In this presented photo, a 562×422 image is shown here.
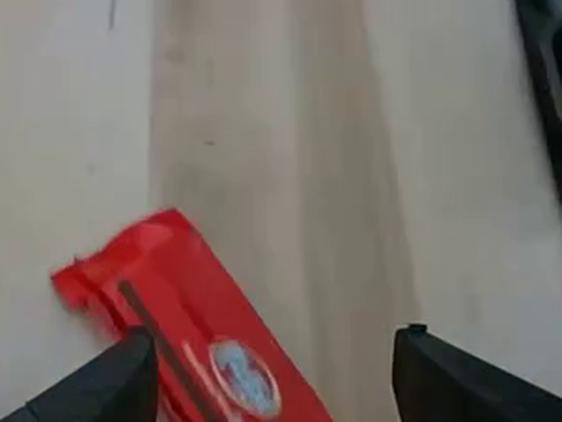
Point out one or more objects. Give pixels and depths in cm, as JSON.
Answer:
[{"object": "red candy bar", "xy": [215, 396], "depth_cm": 12.8}]

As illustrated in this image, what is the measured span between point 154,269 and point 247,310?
2.4 centimetres

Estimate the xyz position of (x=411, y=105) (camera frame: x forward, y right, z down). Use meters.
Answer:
(0.206, 0.042, -0.034)

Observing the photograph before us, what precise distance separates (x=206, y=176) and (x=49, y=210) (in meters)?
0.043

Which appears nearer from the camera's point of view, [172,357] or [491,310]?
[172,357]

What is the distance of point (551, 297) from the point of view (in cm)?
20.1

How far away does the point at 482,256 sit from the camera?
195mm

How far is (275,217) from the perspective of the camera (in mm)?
170

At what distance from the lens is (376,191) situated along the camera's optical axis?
0.188 m

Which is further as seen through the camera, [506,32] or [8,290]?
[506,32]

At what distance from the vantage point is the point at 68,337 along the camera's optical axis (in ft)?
0.444

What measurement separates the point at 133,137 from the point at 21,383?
6.9 cm

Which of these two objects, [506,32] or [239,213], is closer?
[239,213]

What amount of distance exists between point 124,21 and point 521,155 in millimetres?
140

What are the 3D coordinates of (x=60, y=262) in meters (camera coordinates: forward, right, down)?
(0.141, -0.053, 0.012)

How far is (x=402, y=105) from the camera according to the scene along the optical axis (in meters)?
0.205

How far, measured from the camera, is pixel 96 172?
153 mm

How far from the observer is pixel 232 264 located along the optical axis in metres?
0.159
